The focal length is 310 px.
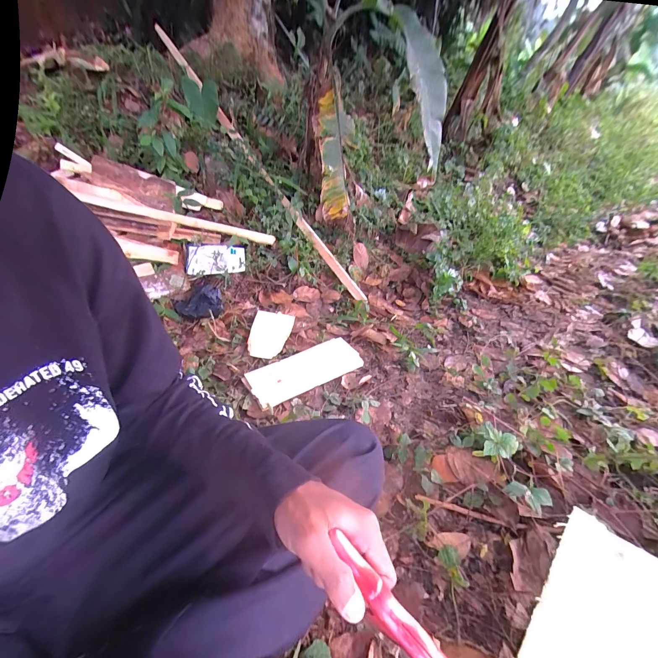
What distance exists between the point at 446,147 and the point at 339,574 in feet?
7.30

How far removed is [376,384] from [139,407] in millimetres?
594

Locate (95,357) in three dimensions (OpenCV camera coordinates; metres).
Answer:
(-0.189, 0.023, 0.248)

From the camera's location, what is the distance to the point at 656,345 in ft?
2.94

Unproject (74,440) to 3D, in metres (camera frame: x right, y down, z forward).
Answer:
(-0.228, 0.100, 0.275)

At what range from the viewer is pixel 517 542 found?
0.52 metres

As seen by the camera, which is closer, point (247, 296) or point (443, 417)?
point (443, 417)

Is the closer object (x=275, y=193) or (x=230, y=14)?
(x=275, y=193)

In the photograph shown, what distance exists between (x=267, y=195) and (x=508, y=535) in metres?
1.21

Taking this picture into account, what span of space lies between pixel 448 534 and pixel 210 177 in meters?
1.31

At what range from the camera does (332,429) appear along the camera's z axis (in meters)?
0.43

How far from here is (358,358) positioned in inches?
34.54

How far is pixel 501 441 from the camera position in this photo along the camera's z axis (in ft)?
1.57

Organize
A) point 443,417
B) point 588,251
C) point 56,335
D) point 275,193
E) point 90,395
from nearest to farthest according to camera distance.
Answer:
point 56,335 < point 90,395 < point 443,417 < point 275,193 < point 588,251

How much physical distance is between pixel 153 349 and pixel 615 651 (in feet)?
1.98

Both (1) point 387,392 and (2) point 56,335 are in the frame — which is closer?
(2) point 56,335

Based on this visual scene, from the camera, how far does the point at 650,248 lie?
1561 millimetres

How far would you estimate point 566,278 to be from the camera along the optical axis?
4.341 ft

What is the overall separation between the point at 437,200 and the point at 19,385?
166.3 cm

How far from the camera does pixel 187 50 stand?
1.59m

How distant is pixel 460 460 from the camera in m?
0.62

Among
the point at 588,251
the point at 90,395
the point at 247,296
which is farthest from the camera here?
the point at 588,251

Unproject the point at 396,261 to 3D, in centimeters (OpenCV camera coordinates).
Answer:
(28.7, -28.7, 131.2)
